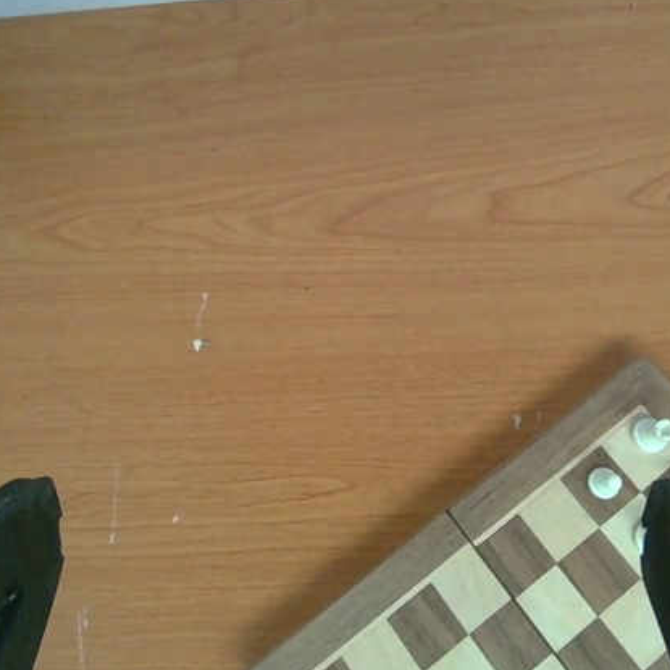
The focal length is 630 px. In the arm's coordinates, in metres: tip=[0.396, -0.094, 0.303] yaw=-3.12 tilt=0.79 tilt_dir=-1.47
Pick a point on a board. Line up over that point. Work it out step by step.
Board: at (520, 582)
Going straight down, the gripper lands at: (396, 524)
Gap right in the picture ≈ 0.064 m
Gap up in the picture ≈ -0.029 m
Picture right, in the arm's axes = (cos(yaw), sin(yaw)) = (cos(-3.12), sin(-3.12)) = (-1.000, -0.022)
Picture up, in the arm's axes = (-sin(yaw), cos(yaw)) = (0.022, -1.000)
Move = gap right × picture right + gap up × picture up = 0.064 × (-1.000, -0.022) + (-0.029) × (0.022, -1.000) = (-0.065, 0.028) m
Goal = tip + move = (0.396, -0.094) + (-0.065, 0.028) = (0.331, -0.066) m
Distance to move = √((-0.065)² + 0.028²) = 0.071 m
Lined up already (within 0.02 m)? 0.071 ≥ 0.02, so no
